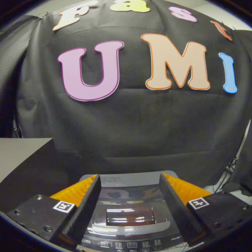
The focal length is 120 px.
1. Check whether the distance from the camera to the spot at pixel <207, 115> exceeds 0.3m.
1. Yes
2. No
1
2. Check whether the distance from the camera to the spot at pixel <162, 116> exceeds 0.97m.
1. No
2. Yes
1
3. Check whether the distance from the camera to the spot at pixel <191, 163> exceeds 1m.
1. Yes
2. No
2
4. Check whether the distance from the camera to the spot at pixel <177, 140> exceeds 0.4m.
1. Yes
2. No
1
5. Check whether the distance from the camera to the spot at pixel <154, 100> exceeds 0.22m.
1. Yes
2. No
1
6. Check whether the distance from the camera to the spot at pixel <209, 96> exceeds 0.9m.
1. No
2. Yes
1
